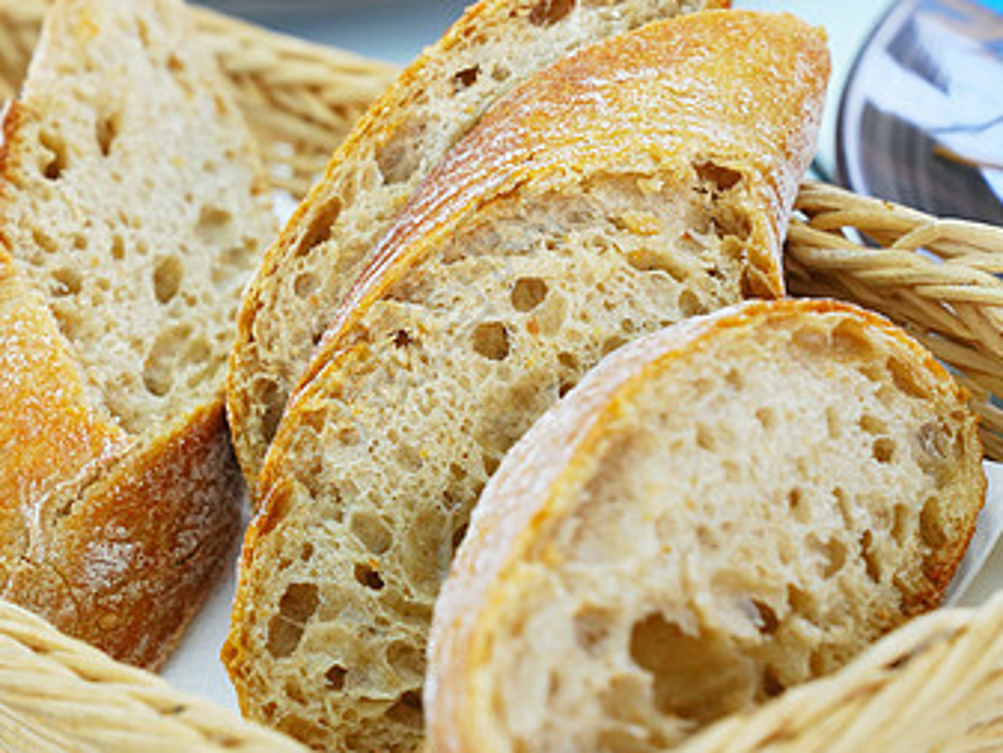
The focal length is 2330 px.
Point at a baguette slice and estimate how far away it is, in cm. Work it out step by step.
Pixel: (504, 346)
Edge pixels: (242, 703), (748, 13)
Apparent size = √((748 - 242)² + (703 - 13)²) = 856 px
True size ≈ 11.5 cm
Depth = focal length · true size / apparent size = 2330 · 11.5 / 856 = 31.3 cm
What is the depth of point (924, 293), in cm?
32.7
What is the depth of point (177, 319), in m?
0.37
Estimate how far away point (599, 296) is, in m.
0.31
